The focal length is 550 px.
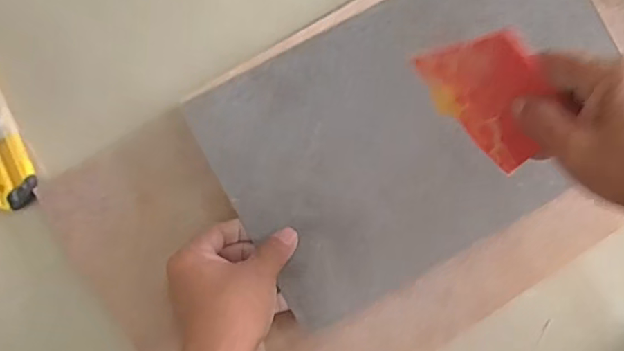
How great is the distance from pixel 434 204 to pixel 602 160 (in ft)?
0.571

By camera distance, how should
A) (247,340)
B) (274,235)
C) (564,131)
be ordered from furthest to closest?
(274,235) → (247,340) → (564,131)

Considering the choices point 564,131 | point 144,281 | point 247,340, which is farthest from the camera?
point 144,281

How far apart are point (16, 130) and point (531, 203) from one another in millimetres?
439

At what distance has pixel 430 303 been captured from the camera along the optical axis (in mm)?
453

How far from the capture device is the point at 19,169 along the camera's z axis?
1.675 ft

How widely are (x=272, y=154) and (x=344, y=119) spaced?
6.4 centimetres

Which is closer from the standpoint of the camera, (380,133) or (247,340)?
(247,340)

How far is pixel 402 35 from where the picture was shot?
455 millimetres

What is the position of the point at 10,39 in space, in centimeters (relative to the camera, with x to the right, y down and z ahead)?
(-25.8, -11.6, 54.9)

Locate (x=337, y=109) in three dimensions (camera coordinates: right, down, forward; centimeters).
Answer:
(2.4, -5.3, 45.6)

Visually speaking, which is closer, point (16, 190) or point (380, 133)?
point (380, 133)

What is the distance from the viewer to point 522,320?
45.8cm

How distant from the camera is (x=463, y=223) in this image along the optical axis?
447mm

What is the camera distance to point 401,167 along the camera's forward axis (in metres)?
0.445

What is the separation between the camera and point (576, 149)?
295 millimetres

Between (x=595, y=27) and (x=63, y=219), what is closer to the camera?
(x=595, y=27)

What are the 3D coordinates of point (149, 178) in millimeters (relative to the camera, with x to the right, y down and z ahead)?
(-132, 5, 498)

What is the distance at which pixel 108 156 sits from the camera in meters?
0.504

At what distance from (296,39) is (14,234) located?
0.958 ft

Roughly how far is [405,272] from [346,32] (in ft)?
0.673

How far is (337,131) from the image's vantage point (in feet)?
1.484

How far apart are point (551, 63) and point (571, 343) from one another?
0.909 ft
